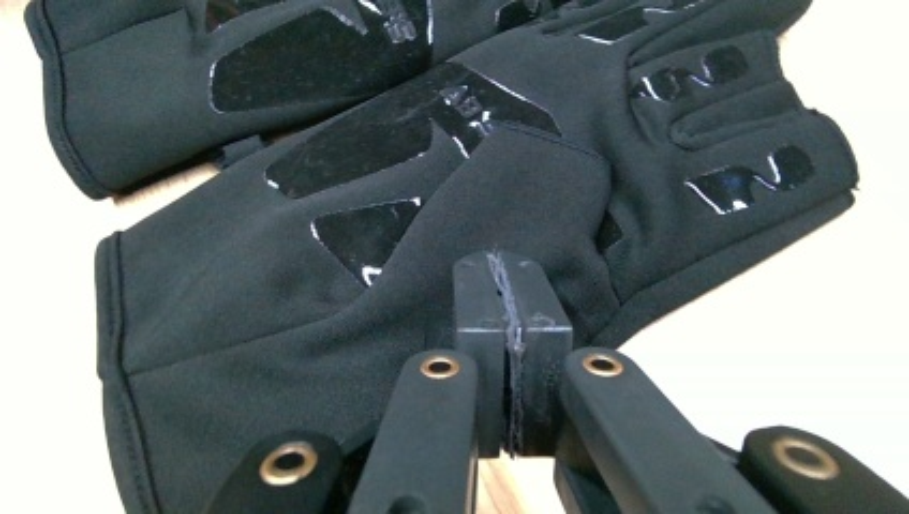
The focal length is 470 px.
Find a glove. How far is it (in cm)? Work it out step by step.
Position in the image: (609, 148)
Edges: (106, 393), (790, 86)
Apparent size = sqrt((790 - 106)**2 + (393 - 86)**2) = 750 px
Physical size ~ 19.3 cm
Distance = focal length * physical size / apparent size = 470 * 19.3 / 750 = 12.1 cm
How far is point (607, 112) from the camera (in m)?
0.127
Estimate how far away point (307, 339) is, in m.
0.105
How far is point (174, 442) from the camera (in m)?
0.097
